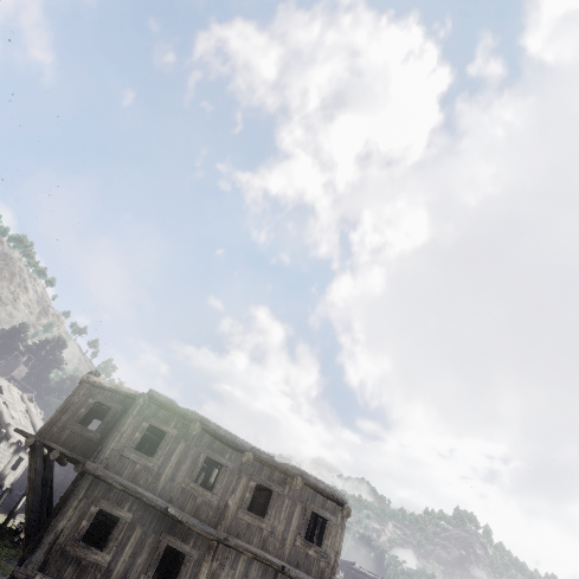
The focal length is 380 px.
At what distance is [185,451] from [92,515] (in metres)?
3.23

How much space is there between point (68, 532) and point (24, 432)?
422 centimetres

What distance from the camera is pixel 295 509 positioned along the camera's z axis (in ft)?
47.6

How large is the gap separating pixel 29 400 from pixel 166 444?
2996cm

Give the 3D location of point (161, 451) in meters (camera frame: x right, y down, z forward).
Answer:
(-4.51, 5.61, 13.32)

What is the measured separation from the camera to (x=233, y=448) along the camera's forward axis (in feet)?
47.6

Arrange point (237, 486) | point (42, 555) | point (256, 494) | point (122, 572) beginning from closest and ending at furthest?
point (42, 555) < point (122, 572) < point (237, 486) < point (256, 494)

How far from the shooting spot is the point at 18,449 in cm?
2831

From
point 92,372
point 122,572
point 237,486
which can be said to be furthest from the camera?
point 92,372

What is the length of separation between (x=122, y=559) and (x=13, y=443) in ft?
74.2

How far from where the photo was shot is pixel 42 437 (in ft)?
45.1

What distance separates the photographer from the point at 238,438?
14766 mm

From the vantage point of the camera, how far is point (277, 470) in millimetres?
14821

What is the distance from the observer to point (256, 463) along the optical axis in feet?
48.0

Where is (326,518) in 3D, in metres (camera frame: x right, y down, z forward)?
(1.27, 8.44, 14.76)

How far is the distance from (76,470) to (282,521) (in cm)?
758

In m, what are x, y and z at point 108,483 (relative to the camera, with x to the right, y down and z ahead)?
(-5.83, 6.16, 12.18)

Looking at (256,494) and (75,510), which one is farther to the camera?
(256,494)

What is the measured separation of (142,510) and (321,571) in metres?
6.63

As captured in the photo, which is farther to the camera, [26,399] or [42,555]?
[26,399]

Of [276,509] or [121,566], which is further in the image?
[276,509]

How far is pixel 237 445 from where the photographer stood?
14.6 m

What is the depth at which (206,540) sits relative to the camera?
1285cm
